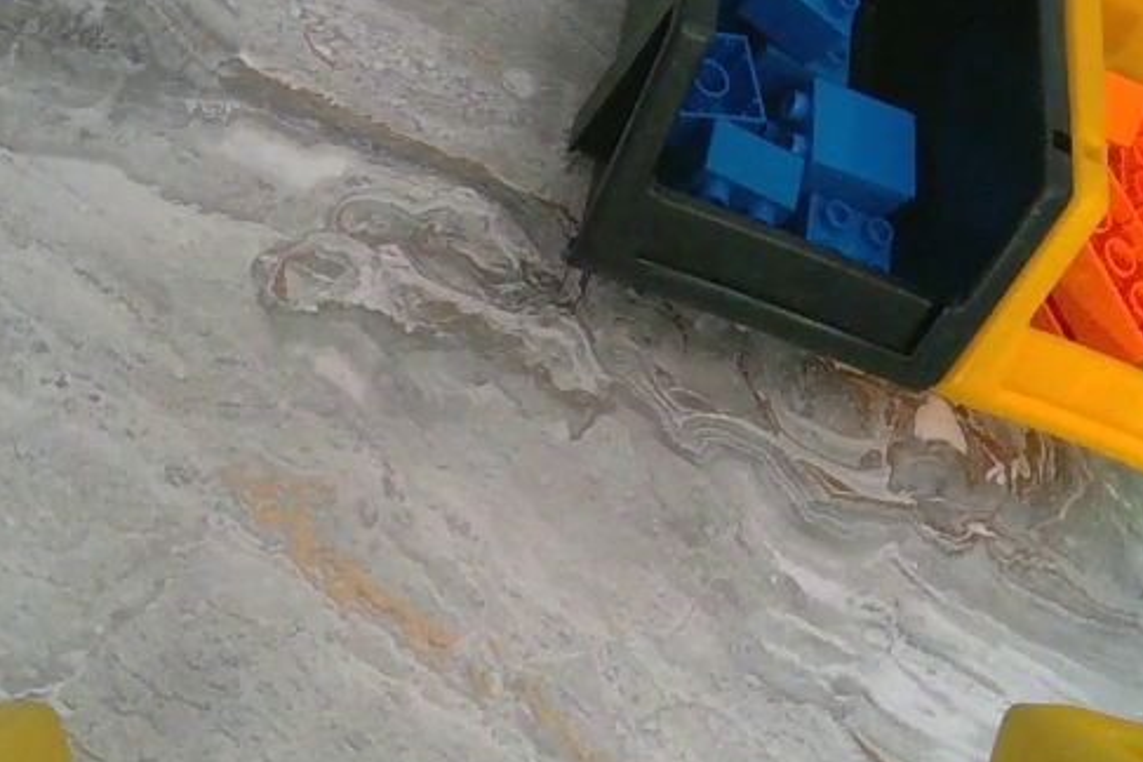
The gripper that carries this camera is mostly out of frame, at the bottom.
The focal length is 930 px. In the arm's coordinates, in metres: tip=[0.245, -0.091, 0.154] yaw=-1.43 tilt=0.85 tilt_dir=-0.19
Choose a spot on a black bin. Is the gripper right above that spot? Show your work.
Black bin: at (960, 43)
Where the gripper would land: (319, 748)
Gap right in the image ≈ 0.182 m
Gap up in the image ≈ 0.214 m
Image right, in the arm's axes = (cos(yaw), sin(yaw)) = (cos(-1.43), sin(-1.43)) = (0.140, -0.990)
Image up, in the arm's axes = (-sin(yaw), cos(yaw)) = (0.990, 0.140)
Move = gap right × image right + gap up × image up = 0.182 × (0.140, -0.990) + 0.214 × (0.990, 0.140) = (0.237, -0.150) m
Goal = tip + move = (0.245, -0.091) + (0.237, -0.150) = (0.482, -0.241) m
Length of the move = √(0.237² + (-0.150)²) = 0.280 m
Lined up (within 0.02 m)? 0.280 ≥ 0.02, so no
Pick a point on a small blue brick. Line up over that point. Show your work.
Small blue brick: at (751, 175)
Where the gripper would land: (319, 748)
Gap right in the image ≈ 0.107 m
Gap up in the image ≈ 0.157 m
Image right, in the arm's axes = (cos(yaw), sin(yaw)) = (cos(-1.43), sin(-1.43)) = (0.140, -0.990)
Image up, in the arm's axes = (-sin(yaw), cos(yaw)) = (0.990, 0.140)
Move = gap right × image right + gap up × image up = 0.107 × (0.140, -0.990) + 0.157 × (0.990, 0.140) = (0.170, -0.084) m
Goal = tip + move = (0.245, -0.091) + (0.170, -0.084) = (0.415, -0.175) m
Length of the move = √(0.170² + (-0.084)²) = 0.190 m
Lined up to begin with (within 0.02 m)? 0.190 ≥ 0.02, so no
